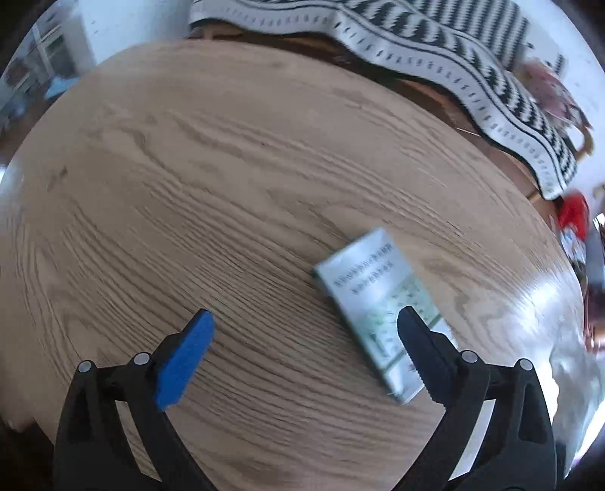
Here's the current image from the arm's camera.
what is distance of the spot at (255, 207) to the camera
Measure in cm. 14.8
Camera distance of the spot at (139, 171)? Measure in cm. 14.6
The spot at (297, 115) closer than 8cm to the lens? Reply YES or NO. NO
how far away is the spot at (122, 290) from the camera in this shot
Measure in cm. 11.7
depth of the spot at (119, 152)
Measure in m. 0.149
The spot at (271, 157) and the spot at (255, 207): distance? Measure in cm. 4.4
